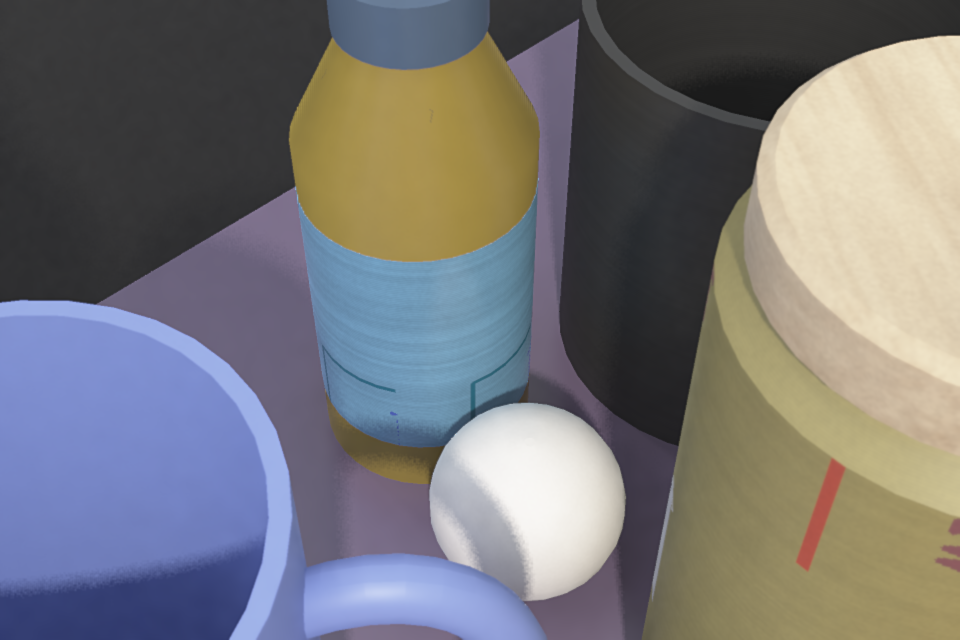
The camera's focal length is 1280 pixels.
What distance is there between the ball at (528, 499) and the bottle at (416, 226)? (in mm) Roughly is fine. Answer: 60
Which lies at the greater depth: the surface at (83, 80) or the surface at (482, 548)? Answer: surface at (83, 80)
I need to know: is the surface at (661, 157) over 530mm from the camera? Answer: No.
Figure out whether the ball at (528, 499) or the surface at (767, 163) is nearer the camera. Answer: surface at (767, 163)
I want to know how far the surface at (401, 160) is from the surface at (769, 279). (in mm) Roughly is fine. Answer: 99
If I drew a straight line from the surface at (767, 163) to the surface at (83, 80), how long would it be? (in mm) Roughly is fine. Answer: 583
